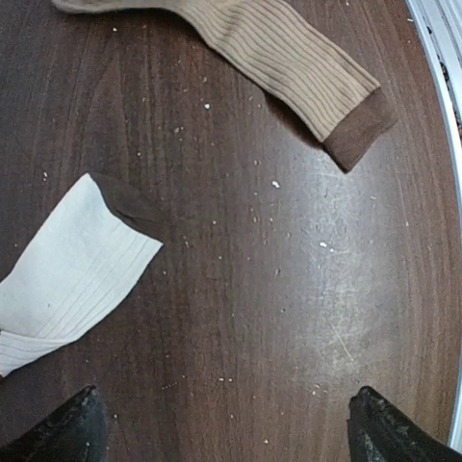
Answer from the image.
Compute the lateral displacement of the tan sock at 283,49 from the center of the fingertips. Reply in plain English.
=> To line the gripper up with the tan sock at 283,49, it needs to move 1.7 inches right.
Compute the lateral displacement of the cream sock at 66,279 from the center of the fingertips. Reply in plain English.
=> To line the gripper up with the cream sock at 66,279, it needs to move 4.1 inches left.
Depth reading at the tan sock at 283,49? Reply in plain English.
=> From the viewpoint of this photo, the tan sock at 283,49 is 8.6 inches away.
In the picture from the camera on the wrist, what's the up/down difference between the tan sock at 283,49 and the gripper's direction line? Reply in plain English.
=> The gripper-frame vertical offset from the gripper line to the tan sock at 283,49 comes out to 5.2 inches up.
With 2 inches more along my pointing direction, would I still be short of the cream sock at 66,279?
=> Yep.
